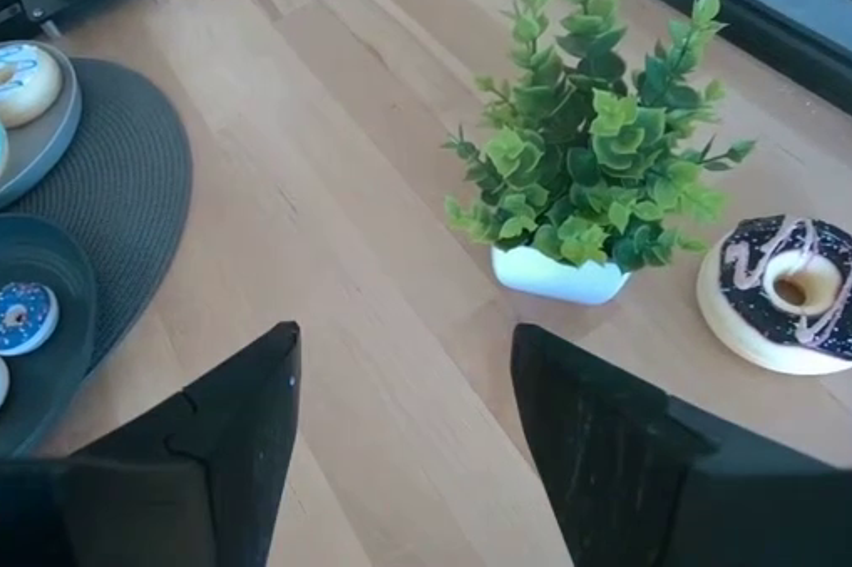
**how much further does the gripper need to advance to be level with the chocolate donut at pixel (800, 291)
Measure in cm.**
14.8 centimetres.

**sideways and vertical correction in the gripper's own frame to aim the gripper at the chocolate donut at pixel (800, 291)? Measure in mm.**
204 millimetres right, then 50 millimetres down.

